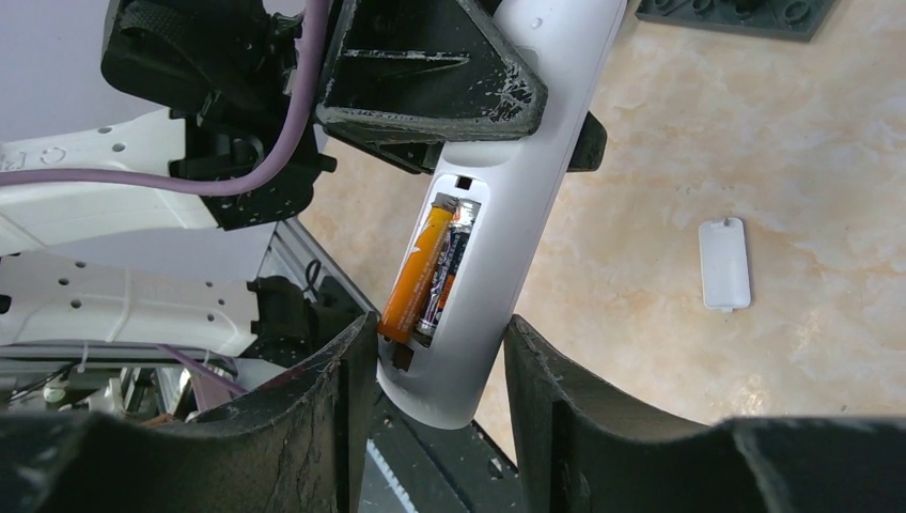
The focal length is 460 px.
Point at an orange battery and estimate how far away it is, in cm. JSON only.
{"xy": [410, 289], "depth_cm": 14.0}
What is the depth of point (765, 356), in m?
0.286
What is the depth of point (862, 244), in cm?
26.1
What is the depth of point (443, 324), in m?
0.132
